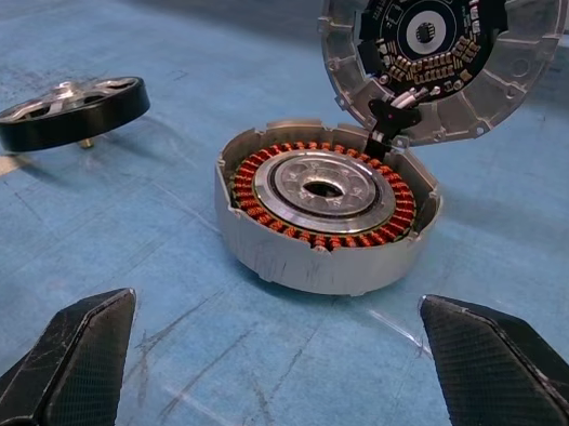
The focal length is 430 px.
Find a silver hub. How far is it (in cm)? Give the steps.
Position in the image: (325, 191)
Edge pixels: (256, 191), (392, 191)
Apparent size = 392 - 256 = 136 px
True size ~ 5.8 cm
Depth = focal length * true size / apparent size = 430 * 5.8 / 136 = 18.3 cm
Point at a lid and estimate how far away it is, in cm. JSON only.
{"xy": [462, 60], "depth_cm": 17.8}
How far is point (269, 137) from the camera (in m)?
0.206
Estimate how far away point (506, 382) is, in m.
0.072
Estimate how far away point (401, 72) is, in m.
0.192
